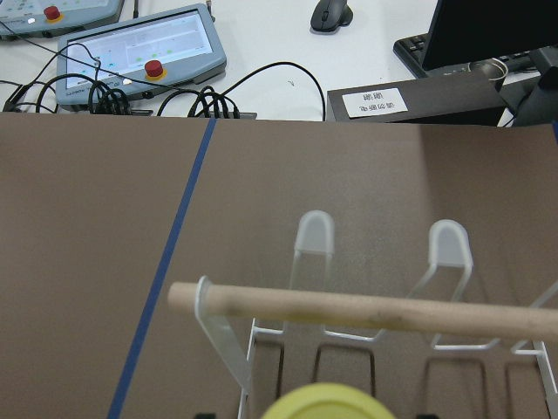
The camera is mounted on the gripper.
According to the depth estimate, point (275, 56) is 750mm from the camera.
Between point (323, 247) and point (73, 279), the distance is 288mm.
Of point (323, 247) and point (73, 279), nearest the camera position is point (323, 247).
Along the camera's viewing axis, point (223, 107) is 596mm out.
